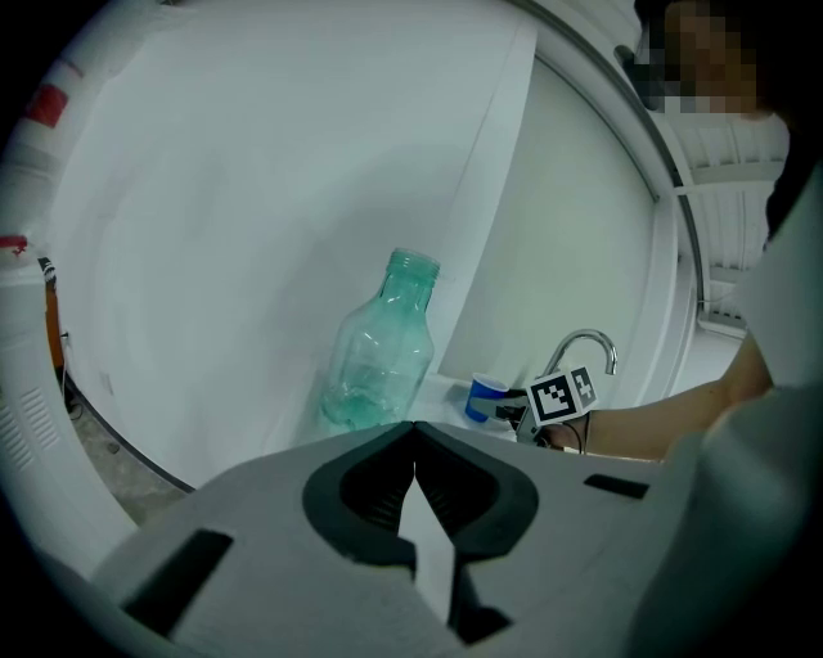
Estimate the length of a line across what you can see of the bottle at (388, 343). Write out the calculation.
Physical size ≈ 12.2 cm
Edges: (338, 330), (433, 355)
Size in pixels = √((433 − 338)² + (355 − 330)²) = 98 px
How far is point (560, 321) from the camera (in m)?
0.64
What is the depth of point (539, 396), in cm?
22.9
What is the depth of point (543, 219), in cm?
54.6
